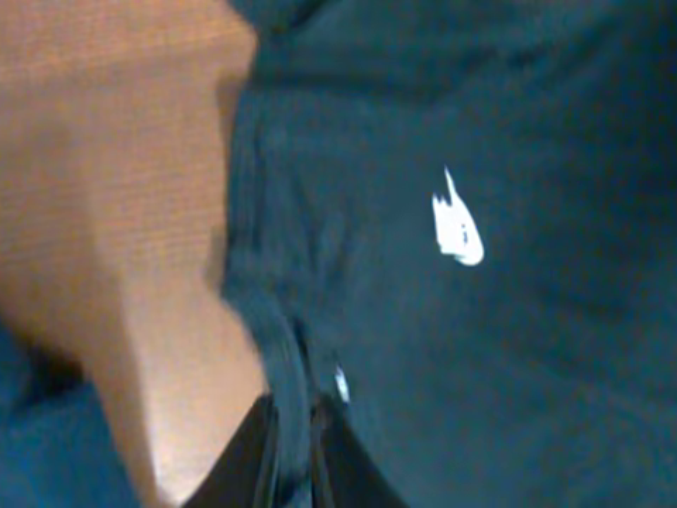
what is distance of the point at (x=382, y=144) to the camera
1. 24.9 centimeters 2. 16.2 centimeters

1

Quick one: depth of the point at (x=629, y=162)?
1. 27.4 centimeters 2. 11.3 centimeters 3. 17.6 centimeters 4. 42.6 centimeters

1

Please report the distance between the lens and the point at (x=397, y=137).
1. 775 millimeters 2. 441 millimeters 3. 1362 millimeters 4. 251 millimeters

4

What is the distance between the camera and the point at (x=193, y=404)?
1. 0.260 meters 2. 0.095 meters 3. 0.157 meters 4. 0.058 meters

1

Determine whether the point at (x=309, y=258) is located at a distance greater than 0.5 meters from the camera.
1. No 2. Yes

1

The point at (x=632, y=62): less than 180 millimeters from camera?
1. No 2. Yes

1

